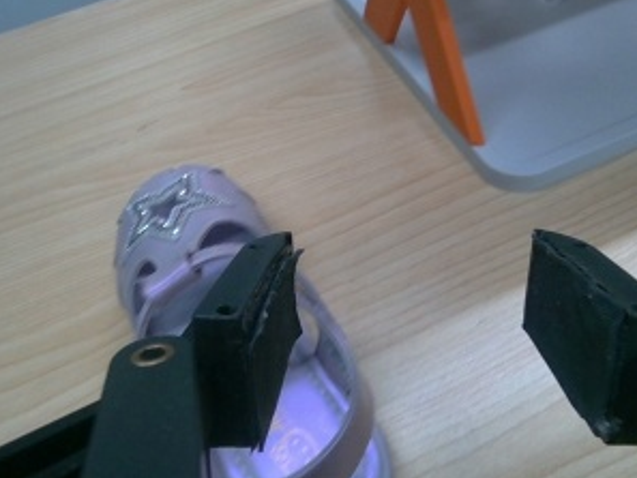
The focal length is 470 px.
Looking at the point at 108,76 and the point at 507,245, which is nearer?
the point at 507,245

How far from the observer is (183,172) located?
0.212 meters

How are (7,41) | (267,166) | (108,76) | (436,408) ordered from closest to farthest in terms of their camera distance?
(436,408) < (267,166) < (108,76) < (7,41)

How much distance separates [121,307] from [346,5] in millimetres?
260

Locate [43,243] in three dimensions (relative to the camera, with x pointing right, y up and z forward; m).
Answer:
(-0.150, -0.002, 0.272)

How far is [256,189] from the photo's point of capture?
10.25 inches

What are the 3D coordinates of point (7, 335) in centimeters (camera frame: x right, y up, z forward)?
(-15.0, -4.7, 24.0)

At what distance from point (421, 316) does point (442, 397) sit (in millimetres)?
35

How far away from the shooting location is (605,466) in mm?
149

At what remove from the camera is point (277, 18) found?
361mm

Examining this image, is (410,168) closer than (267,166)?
Yes

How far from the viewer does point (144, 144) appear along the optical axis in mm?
304

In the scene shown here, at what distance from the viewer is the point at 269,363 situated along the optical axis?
3.27 inches

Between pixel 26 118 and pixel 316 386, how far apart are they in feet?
0.973

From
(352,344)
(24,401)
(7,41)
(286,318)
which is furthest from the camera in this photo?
(7,41)

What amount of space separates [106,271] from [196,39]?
0.674ft

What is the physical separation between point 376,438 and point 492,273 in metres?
0.085

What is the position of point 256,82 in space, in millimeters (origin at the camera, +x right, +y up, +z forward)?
(-41, 105, 318)

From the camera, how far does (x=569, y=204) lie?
210mm

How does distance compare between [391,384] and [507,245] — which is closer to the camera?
[391,384]

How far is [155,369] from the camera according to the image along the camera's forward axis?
6.7 cm

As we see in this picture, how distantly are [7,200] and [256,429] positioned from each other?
0.289 metres

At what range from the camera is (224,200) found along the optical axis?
0.199 meters
